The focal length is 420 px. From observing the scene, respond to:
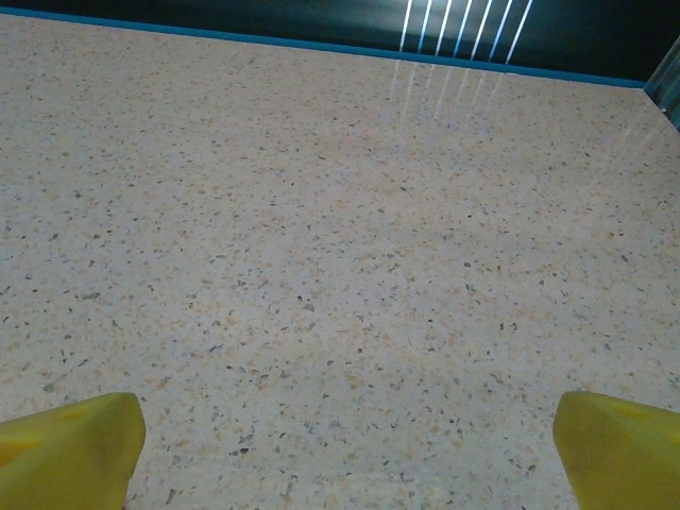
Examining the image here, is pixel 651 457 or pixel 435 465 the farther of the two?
pixel 435 465

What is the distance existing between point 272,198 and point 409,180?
3.51 inches

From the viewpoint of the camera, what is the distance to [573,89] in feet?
1.240

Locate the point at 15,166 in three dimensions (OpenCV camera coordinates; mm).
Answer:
(-192, -55, 243)

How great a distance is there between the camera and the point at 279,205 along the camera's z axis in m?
0.242

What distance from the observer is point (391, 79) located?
356mm

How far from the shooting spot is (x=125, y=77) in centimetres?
31.8

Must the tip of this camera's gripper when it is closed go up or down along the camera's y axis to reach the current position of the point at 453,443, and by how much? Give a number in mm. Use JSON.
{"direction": "down", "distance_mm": 38}

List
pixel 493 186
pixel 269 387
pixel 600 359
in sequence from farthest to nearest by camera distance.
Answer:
pixel 493 186 → pixel 600 359 → pixel 269 387

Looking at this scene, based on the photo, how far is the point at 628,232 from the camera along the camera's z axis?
0.841ft

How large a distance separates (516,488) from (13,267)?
0.242m

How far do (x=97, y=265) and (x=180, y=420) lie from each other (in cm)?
9.3

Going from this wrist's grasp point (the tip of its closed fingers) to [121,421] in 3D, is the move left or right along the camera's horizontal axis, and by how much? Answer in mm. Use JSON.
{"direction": "left", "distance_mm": 47}

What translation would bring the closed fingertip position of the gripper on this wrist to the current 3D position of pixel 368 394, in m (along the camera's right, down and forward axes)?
(0.010, 0.022, 0.081)

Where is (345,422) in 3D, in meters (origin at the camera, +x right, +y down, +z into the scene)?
(0.002, 0.065, 0.166)

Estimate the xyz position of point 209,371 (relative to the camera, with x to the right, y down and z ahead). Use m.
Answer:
(-0.055, 0.047, 0.174)

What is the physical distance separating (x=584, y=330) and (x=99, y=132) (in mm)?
312

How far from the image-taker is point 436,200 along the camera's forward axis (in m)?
0.258

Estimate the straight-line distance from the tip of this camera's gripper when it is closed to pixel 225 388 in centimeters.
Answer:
9.3

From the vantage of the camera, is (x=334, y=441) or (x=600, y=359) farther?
(x=600, y=359)

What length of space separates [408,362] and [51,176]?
22.6 centimetres

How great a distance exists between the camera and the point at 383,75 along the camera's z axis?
1.176 ft

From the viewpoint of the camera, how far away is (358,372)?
180mm

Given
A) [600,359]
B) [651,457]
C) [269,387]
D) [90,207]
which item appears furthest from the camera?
[90,207]

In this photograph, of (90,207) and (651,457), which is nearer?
(651,457)

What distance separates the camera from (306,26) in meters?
0.408

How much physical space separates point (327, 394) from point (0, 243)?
18.0 centimetres
